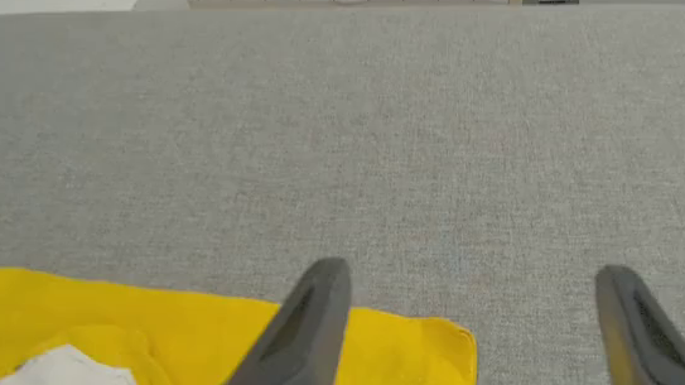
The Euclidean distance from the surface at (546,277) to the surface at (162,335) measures 134 mm.
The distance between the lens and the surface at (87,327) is 222 mm.
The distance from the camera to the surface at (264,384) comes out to 81 mm.
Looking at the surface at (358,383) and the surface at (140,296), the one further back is the surface at (140,296).
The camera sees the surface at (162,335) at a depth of 218 mm.
